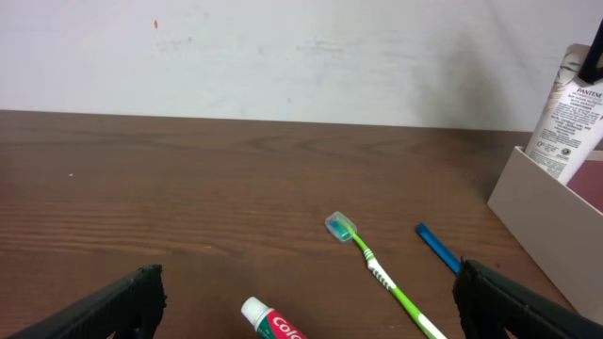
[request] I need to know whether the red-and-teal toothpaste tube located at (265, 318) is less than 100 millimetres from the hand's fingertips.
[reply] no
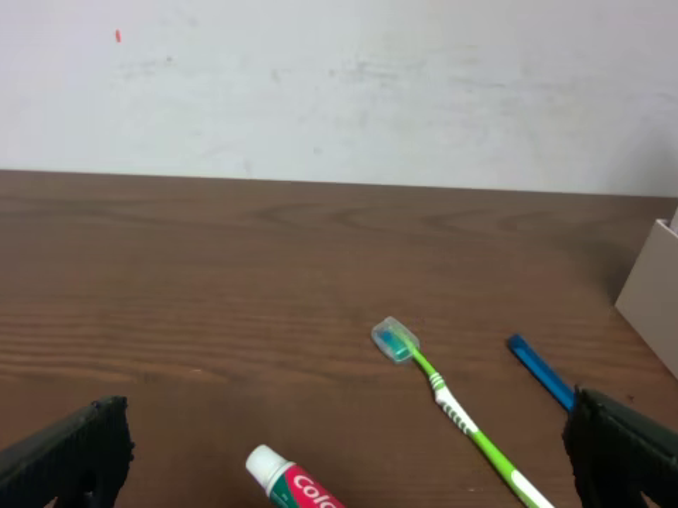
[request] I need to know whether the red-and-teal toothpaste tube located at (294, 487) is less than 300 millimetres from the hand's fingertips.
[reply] yes
